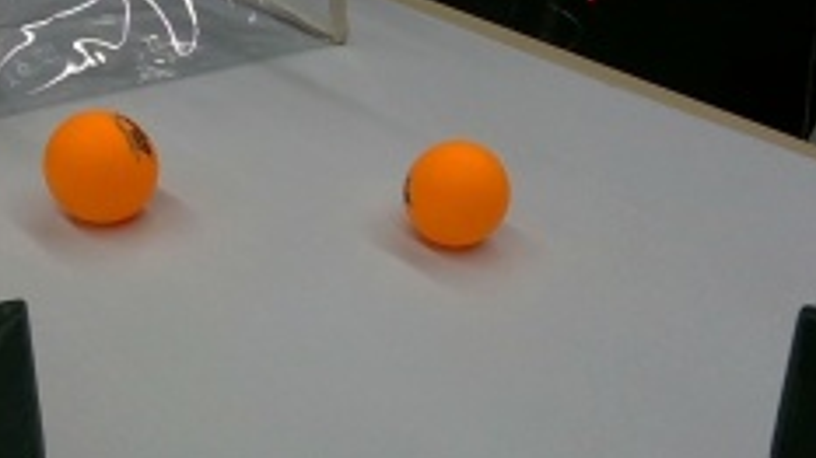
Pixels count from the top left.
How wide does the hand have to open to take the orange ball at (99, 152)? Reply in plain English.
The physical width of the orange ball at (99, 152) comes out to 0.04 meters.
